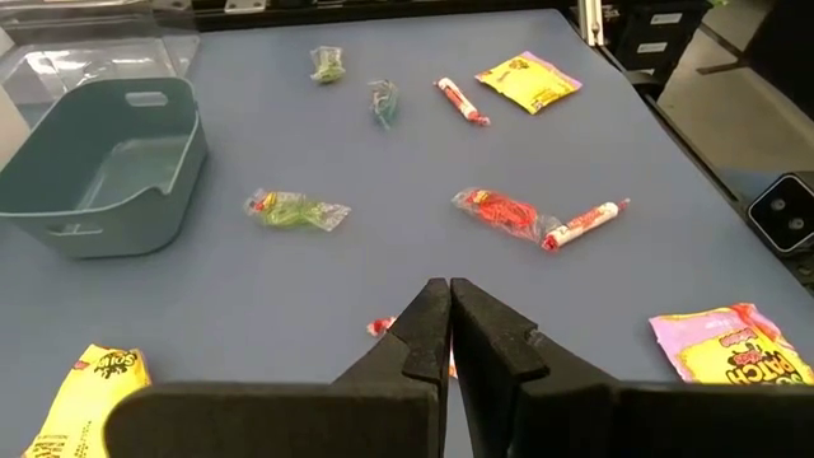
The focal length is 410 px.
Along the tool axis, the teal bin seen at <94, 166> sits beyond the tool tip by 9.7 inches.
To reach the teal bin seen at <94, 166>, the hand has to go left.
